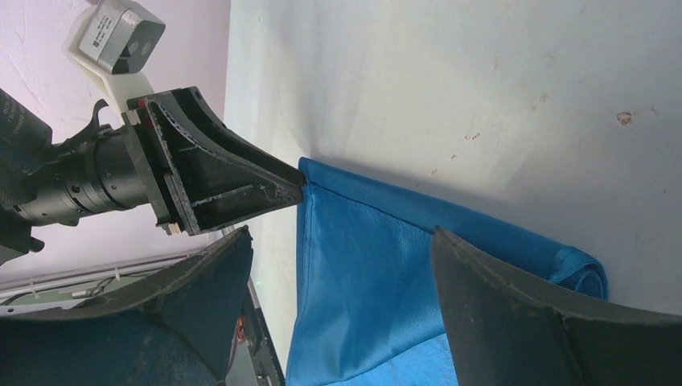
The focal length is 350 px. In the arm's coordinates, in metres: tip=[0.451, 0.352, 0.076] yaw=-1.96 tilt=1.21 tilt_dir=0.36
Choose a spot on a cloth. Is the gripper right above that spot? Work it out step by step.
Cloth: at (370, 339)
Where the gripper would land: (430, 220)
Offset right in the image ~ -0.048 m
Offset up in the image ~ -0.090 m
Image right, in the arm's axes = (cos(yaw), sin(yaw)) = (cos(-1.96), sin(-1.96)) = (-0.379, -0.925)
Image up, in the arm's axes = (-sin(yaw), cos(yaw)) = (0.925, -0.379)
Move = offset right * image right + offset up * image up = -0.048 * (-0.379, -0.925) + (-0.090) * (0.925, -0.379) = (-0.065, 0.079) m
Goal = tip + move = (0.451, 0.352) + (-0.065, 0.079) = (0.386, 0.431) m
Distance to move = sqrt((-0.065)**2 + 0.079**2) = 0.102 m
Lined up (within 0.02 m)? 0.102 >= 0.02, so no
